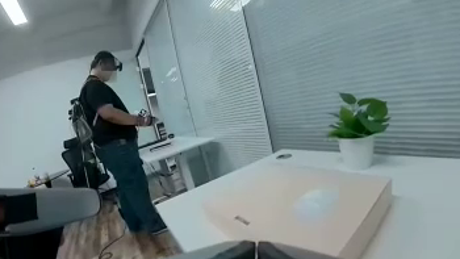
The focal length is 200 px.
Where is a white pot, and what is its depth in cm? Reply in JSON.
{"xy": [356, 154], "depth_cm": 50.2}
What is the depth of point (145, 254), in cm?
152.6
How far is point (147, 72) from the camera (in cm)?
338.4
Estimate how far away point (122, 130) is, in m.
1.446
